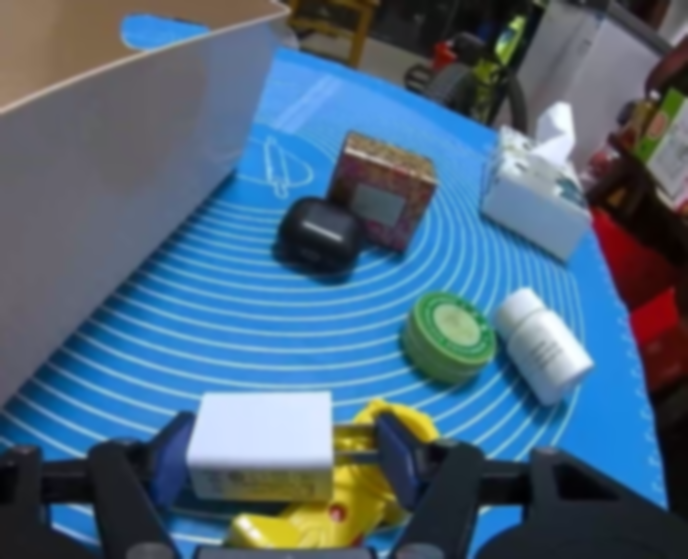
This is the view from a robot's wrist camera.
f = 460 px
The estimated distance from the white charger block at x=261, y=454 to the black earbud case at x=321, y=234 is 150 millimeters.
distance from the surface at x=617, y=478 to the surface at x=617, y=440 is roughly 29 millimeters
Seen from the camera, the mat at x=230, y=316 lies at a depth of 212 millimeters.
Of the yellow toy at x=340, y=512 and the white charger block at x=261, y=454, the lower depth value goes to the white charger block.
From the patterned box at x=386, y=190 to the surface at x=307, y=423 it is 174 millimeters.
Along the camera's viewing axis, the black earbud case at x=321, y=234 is 245 millimeters out.
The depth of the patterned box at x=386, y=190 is 267 millimeters.
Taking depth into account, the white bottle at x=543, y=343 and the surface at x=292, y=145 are 242 millimeters apart.
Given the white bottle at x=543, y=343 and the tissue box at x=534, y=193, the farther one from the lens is the tissue box.
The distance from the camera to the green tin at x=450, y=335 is 223 millimeters.
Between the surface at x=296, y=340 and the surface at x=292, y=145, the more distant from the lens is the surface at x=292, y=145.
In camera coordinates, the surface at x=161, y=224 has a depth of 207 millimeters.
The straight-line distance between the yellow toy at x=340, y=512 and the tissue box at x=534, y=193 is 299 millimeters.
